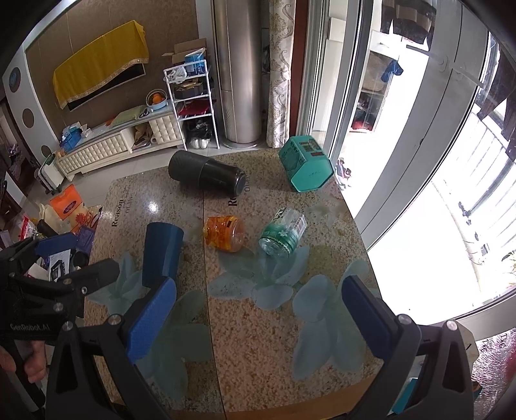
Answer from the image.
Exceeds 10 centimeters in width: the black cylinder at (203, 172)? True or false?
false

